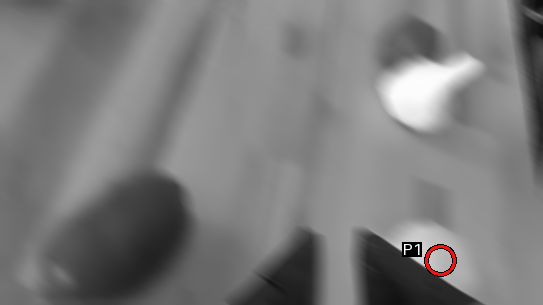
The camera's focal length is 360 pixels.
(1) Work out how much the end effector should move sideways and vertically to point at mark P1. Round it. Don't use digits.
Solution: seven centimetres to the right, six centimetres down
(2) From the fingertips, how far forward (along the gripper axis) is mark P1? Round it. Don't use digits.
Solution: ten centimetres
